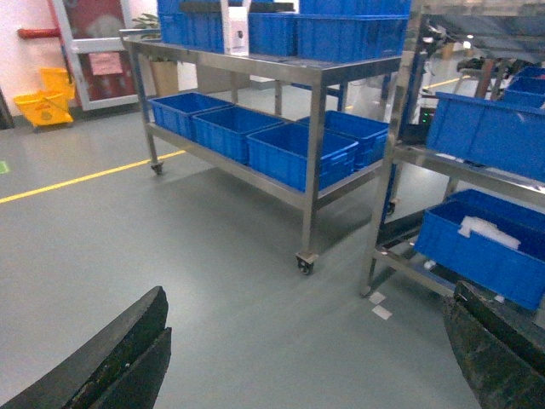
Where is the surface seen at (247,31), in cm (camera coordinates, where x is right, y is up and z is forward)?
(-15.0, 80.9, 152.9)

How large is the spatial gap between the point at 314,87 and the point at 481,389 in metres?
1.164

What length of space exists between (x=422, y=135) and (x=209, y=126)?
1.071 m

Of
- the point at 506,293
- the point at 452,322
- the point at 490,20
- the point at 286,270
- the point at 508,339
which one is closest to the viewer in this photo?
the point at 508,339

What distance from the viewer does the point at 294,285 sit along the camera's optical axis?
1.521 metres

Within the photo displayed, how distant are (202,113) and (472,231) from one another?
1518 mm

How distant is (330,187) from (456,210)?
52.3 centimetres

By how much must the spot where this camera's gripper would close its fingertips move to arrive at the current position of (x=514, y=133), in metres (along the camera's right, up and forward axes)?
(0.611, 0.233, 0.807)

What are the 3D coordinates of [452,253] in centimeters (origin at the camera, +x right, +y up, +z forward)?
(60.3, -14.4, 120.5)

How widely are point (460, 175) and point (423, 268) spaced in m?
0.392

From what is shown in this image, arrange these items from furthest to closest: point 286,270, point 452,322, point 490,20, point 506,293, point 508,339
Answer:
point 286,270 > point 506,293 > point 490,20 > point 452,322 > point 508,339

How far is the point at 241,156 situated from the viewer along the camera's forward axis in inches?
66.27

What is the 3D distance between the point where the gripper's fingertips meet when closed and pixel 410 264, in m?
1.238

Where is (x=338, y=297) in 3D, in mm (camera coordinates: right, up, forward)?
(244, -362, 1461)

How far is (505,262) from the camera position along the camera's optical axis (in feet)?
3.566

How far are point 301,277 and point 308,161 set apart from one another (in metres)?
0.554

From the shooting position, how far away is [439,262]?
1248mm

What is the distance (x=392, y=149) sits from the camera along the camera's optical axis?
3.635 ft

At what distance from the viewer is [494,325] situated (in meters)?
0.082

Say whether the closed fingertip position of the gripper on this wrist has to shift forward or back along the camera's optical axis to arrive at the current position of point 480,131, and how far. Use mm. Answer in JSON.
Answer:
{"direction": "forward", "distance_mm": 866}

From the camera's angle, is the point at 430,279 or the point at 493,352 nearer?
the point at 493,352

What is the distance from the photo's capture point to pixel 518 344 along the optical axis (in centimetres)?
7.6

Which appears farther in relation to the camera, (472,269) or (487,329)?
(472,269)

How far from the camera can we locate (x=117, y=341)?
0.246 ft

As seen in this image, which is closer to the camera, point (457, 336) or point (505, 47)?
point (457, 336)

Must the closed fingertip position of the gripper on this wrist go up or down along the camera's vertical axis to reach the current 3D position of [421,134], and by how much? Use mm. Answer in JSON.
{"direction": "up", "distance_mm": 290}

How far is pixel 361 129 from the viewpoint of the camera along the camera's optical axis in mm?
1891
